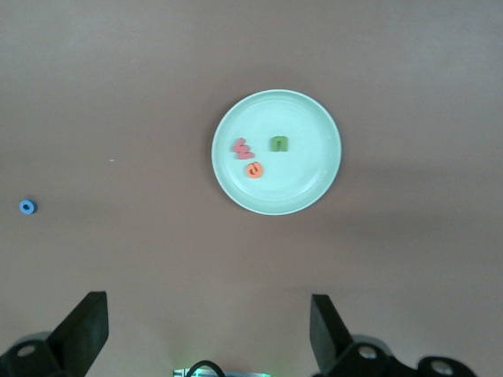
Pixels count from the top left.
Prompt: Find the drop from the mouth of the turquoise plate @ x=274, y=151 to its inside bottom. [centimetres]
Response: Approx. 2.1 cm.

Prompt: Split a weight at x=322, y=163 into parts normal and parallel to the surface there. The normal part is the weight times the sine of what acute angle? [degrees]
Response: Approx. 58°.

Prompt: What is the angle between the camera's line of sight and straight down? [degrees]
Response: Approx. 18°.

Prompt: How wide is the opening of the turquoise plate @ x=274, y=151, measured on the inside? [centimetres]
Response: Approx. 18.8 cm.

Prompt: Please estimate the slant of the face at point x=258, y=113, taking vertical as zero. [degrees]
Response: Approx. 82°.

